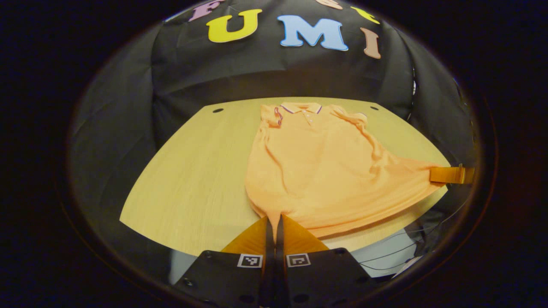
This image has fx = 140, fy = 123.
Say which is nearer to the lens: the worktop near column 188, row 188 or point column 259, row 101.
the worktop near column 188, row 188

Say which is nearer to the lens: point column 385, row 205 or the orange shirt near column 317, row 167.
point column 385, row 205

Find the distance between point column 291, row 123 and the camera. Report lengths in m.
0.451 m

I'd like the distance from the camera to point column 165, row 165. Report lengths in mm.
309 mm

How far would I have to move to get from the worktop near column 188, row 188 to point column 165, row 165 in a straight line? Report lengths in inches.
6.2 in

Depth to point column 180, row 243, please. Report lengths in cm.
14.3 cm

